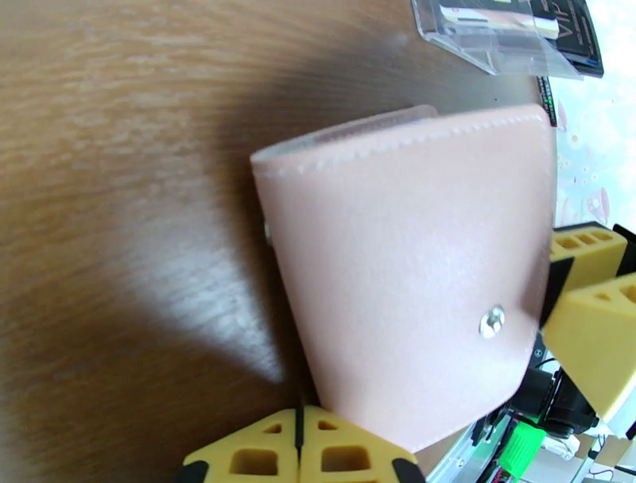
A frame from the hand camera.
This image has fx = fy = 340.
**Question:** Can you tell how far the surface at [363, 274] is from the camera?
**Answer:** approximately 62mm

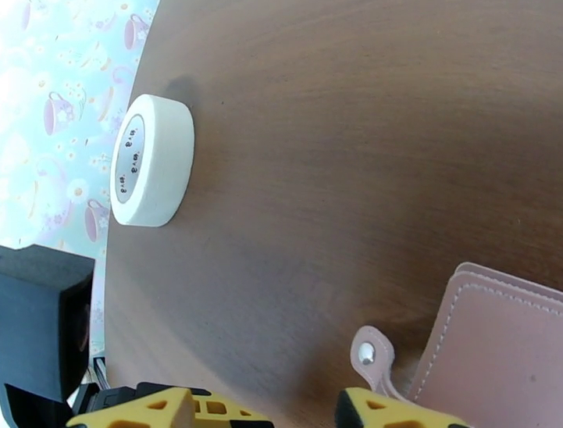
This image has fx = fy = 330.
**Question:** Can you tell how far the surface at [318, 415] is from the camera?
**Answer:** approximately 146mm

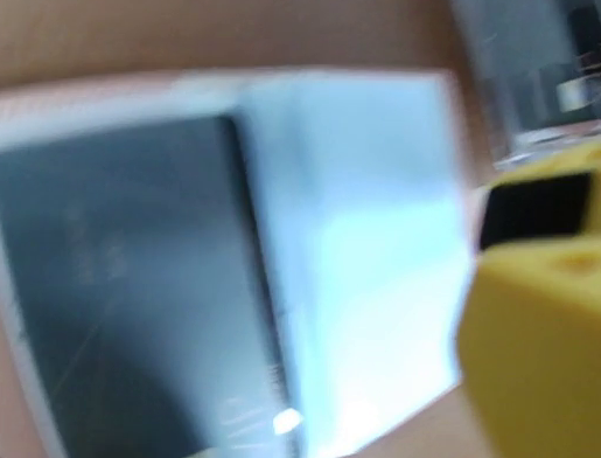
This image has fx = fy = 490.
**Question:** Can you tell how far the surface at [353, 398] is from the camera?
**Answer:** approximately 124mm

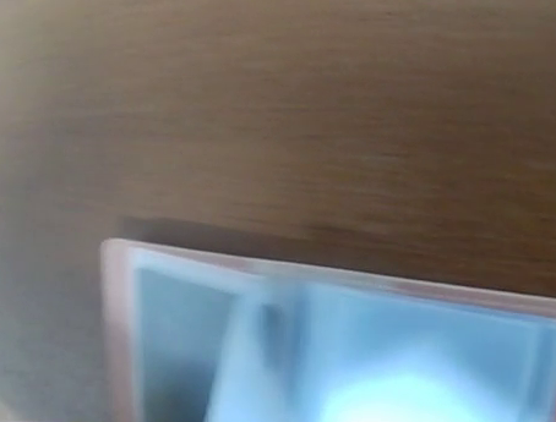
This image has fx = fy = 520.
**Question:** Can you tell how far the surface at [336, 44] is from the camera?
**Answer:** approximately 139mm

